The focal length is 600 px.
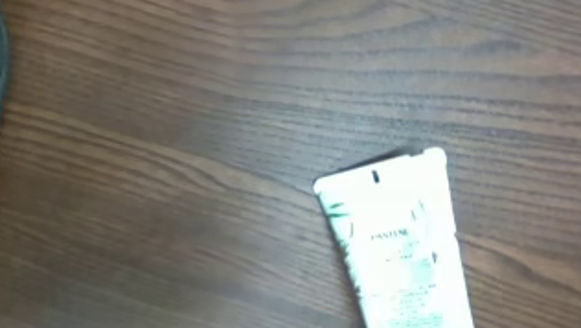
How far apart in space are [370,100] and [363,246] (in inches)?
3.52

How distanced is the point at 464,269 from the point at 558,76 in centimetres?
12.9

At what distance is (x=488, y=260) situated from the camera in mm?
392

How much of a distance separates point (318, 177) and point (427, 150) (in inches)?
2.67

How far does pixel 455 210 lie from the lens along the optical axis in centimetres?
38.9

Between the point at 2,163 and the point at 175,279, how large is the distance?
0.13 m

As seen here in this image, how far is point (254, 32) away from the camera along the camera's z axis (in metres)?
0.37

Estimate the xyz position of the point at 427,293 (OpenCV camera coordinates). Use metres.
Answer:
(0.074, 0.073, 0.348)

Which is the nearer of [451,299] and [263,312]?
[451,299]

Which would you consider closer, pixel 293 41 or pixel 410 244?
pixel 410 244

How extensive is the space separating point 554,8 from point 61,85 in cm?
30.2

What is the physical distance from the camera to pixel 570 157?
0.40 metres

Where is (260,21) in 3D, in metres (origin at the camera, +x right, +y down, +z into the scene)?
(-0.020, -0.087, 0.372)

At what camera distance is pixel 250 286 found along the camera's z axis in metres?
0.37

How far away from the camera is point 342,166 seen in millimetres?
380

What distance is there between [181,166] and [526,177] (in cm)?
21.1

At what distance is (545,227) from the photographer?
1.302 feet

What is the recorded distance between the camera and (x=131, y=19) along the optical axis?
36.2cm

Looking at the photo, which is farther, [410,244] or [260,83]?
[260,83]

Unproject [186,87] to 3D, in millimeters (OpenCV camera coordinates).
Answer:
(-65, -47, 367)

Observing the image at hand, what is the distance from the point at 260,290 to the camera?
0.37m
